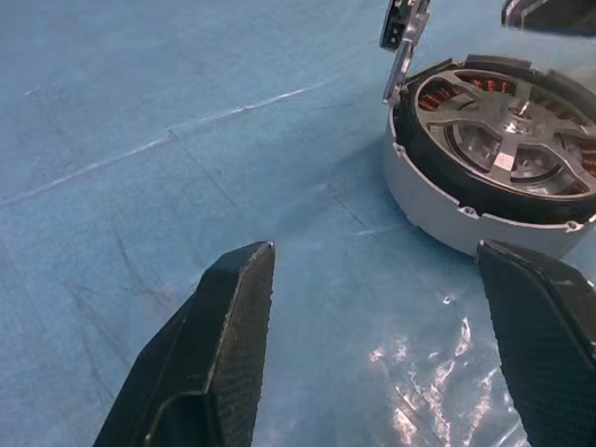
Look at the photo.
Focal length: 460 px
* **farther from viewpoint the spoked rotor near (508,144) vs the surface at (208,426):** spoked rotor near (508,144)
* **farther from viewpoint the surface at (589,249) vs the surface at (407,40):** surface at (589,249)
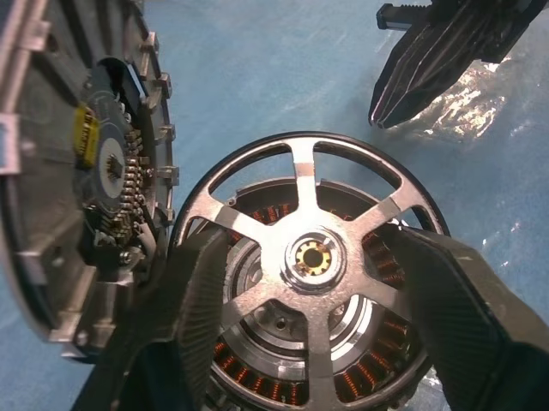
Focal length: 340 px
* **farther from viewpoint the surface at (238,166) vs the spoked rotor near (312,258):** surface at (238,166)
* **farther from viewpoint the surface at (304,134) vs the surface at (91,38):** surface at (304,134)
